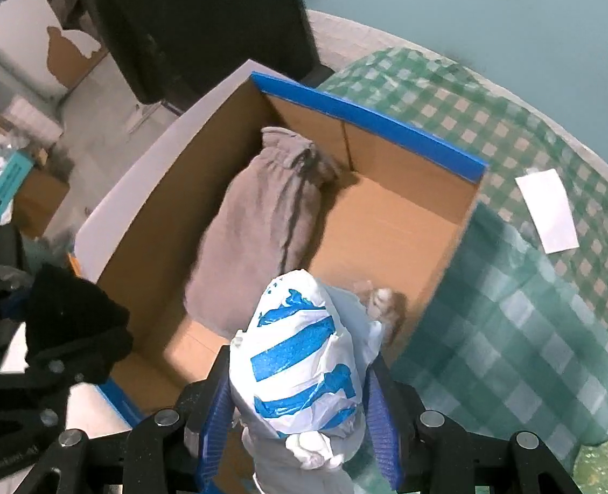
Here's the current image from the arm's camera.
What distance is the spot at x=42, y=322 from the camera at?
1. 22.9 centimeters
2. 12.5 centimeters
2.

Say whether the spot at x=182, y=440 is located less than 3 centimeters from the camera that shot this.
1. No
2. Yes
1.

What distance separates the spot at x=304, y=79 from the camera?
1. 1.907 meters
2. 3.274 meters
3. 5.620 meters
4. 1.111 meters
4.

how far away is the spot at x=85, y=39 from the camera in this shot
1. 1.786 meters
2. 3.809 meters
1.

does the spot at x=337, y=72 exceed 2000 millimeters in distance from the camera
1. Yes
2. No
2.

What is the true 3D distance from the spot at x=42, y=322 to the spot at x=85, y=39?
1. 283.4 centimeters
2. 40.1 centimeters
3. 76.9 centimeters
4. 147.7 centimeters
1.

